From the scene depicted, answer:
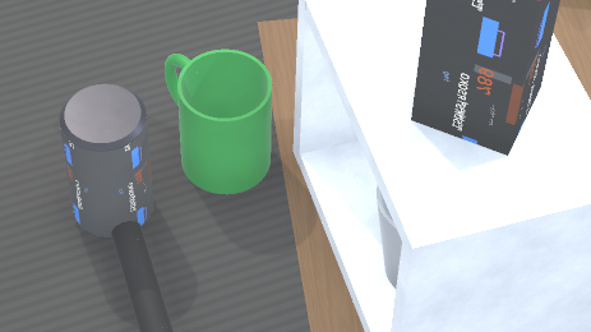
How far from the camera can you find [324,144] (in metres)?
1.32

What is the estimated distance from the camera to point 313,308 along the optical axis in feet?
4.09

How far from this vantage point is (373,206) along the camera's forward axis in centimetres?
128.9

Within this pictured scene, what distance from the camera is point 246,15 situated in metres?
1.44
